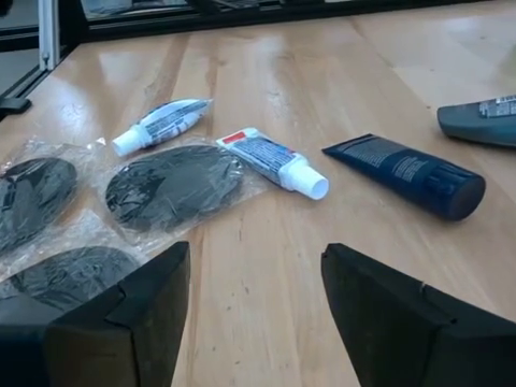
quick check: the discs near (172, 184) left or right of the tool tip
left
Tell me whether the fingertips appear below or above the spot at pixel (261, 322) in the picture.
above
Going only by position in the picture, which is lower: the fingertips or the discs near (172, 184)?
the fingertips
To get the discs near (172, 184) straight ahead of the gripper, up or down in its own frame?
down
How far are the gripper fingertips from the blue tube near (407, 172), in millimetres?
146 millimetres
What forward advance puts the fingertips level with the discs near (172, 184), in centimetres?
13.6 centimetres
